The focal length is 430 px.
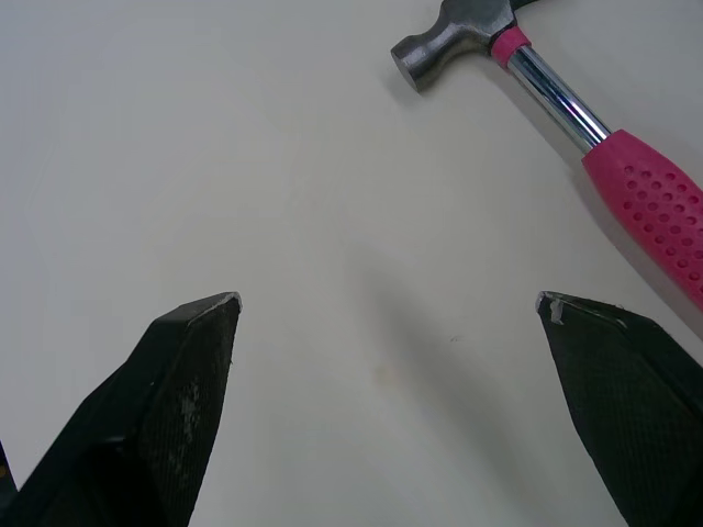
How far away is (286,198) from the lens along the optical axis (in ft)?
0.614

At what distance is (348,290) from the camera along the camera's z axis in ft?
0.564

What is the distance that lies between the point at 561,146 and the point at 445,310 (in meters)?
0.071

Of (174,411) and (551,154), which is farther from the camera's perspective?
(551,154)

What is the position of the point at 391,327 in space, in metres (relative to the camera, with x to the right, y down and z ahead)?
(0.015, 0.024, 0.164)

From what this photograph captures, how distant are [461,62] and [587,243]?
0.278ft

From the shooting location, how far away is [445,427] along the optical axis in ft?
0.496

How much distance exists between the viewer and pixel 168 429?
2.44 inches

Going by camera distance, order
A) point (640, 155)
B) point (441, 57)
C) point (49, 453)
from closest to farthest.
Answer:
point (49, 453) < point (640, 155) < point (441, 57)

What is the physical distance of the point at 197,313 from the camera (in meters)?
0.077

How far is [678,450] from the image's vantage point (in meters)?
0.059

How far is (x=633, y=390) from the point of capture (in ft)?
0.221

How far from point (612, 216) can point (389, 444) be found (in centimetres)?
11.1

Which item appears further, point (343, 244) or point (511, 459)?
point (343, 244)

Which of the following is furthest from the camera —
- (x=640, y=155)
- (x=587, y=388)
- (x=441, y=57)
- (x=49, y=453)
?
(x=441, y=57)

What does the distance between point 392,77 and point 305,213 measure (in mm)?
67

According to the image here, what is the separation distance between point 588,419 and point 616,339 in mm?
19

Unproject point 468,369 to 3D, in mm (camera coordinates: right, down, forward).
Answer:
(41, 37, 152)

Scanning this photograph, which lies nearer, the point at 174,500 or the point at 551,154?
the point at 174,500

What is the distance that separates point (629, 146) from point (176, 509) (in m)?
0.155

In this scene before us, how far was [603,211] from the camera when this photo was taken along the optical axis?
146 millimetres

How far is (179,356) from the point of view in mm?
66

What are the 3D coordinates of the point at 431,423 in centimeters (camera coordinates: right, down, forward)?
(2.8, 5.6, 15.3)
